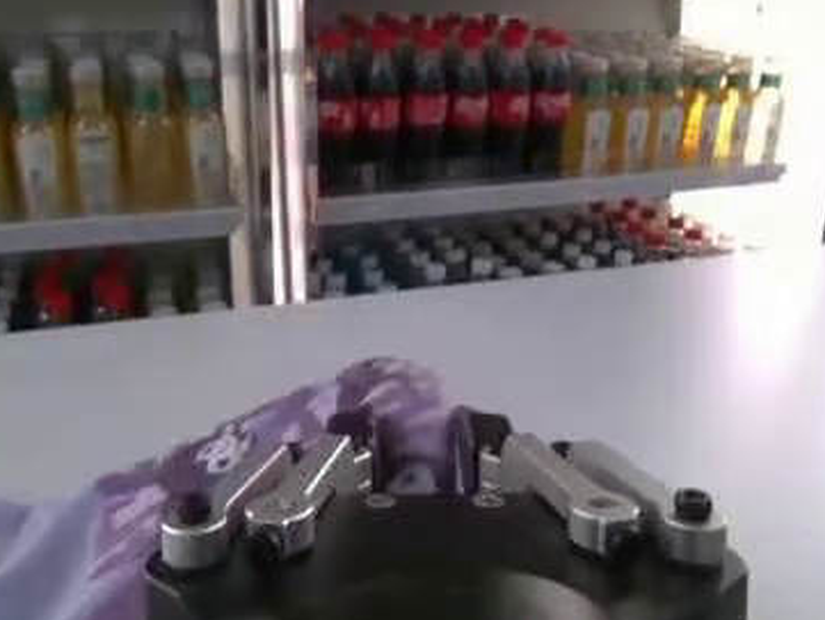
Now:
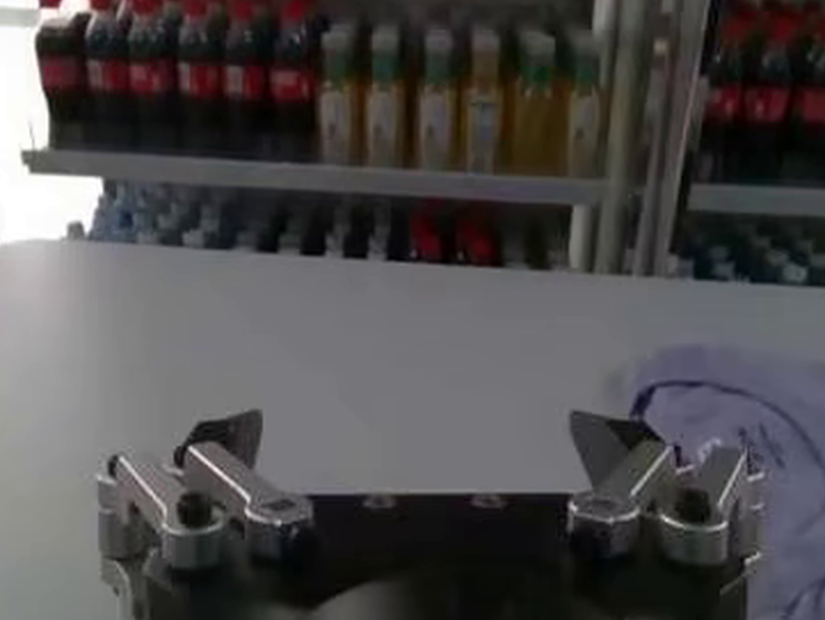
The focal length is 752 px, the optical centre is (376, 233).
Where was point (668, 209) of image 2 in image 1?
[296, 228]
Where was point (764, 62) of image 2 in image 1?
[373, 74]
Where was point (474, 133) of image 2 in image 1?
[87, 172]
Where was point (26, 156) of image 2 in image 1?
out of view
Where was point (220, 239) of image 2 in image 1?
out of view
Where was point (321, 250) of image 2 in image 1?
out of view
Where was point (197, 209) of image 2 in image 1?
out of view
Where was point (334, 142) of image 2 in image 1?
out of view
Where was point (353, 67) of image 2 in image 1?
out of view
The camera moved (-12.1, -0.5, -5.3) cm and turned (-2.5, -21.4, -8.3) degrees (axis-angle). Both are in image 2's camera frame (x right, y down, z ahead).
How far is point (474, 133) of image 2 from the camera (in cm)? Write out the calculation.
Match in image 1: (87, 172)
Lens distortion: small
Corrected for the turn = (87, 172) rotated by (2.5, 21.4, 8.3) degrees = (393, 125)
Disparity in x = 393 - 474 = -81 px
Pixels from centre = 393 - 376 = 17 px
Depth = (focal length * move right - pixels from centre * move ahead) / disparity = (752 * (-12.1) - 17 * (-5.3)) / (-81) = (-9099.2 - (-90.1)) / (-81) = -9009.1 / (-81) = 111.2 cm
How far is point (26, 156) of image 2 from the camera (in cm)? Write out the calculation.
Match in image 1: out of view, so can't triangulate
Depth by eye: about 116.9 cm
